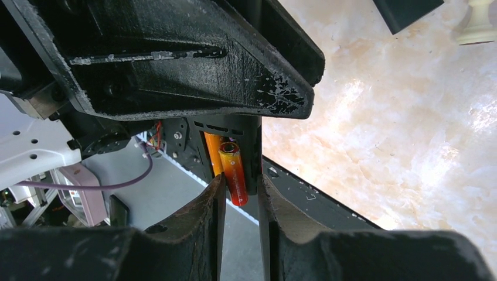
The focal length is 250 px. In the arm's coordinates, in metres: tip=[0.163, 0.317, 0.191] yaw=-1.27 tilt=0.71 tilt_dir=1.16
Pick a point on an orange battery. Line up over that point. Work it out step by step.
Orange battery: pixel (230, 155)
Going straight down, the gripper lands at: (241, 177)
Error right in the image ≈ 0.006 m (measured parallel to the ground, though from here the point appears left of the landing spot)
Error up in the image ≈ 0.023 m
Image right, in the arm's axes = (cos(yaw), sin(yaw)) = (cos(-1.27), sin(-1.27)) = (0.296, -0.955)
Image up, in the arm's axes = (-sin(yaw), cos(yaw)) = (0.955, 0.296)
Move = error right × image right + error up × image up = 0.006 × (0.296, -0.955) + 0.023 × (0.955, 0.296) = (0.024, 0.001) m
Target = tip + move = (0.163, 0.317) + (0.024, 0.001) = (0.187, 0.318) m
Distance to move = √(0.024² + 0.001²) = 0.024 m
Lined up already (within 0.02 m)? 0.024 ≥ 0.02, so no
